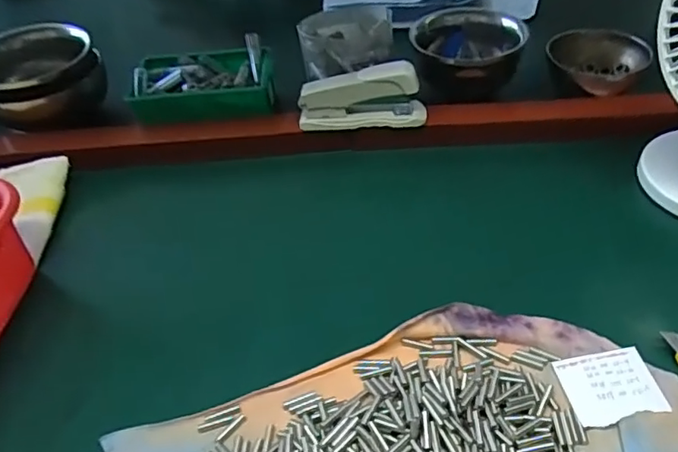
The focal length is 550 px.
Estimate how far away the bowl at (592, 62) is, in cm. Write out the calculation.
Edge pixels: (547, 58), (653, 58)
Physical size ≈ 11.7 cm
Apparent size = 653 - 547 = 106 px
Distance from the camera = focal length · physical size / apparent size = 550 · 11.7 / 106 = 60.7 cm
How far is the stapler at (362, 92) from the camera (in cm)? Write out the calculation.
Edge pixels: (298, 98), (417, 93)
Physical size ≈ 11.7 cm
Apparent size = √((417 - 298)² + (98 - 93)²) = 119 px
Distance from the camera = focal length · physical size / apparent size = 550 · 11.7 / 119 = 54.1 cm
